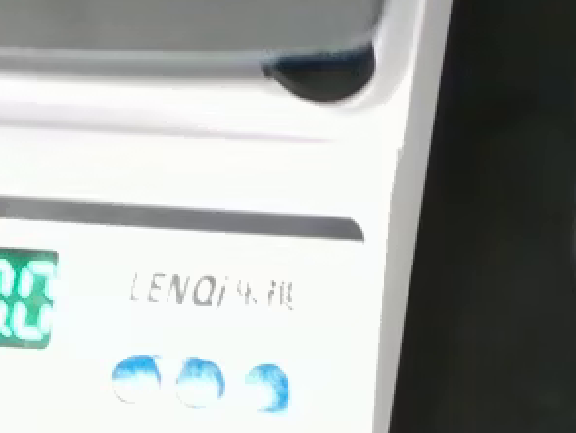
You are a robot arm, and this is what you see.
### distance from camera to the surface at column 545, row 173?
14.2 inches.

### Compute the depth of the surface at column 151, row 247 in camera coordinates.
11.9 inches.

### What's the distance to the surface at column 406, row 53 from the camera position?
12.7 inches.

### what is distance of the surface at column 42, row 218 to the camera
12.3 inches.

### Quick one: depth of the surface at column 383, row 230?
11.5 inches.

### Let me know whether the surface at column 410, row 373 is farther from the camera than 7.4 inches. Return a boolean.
True

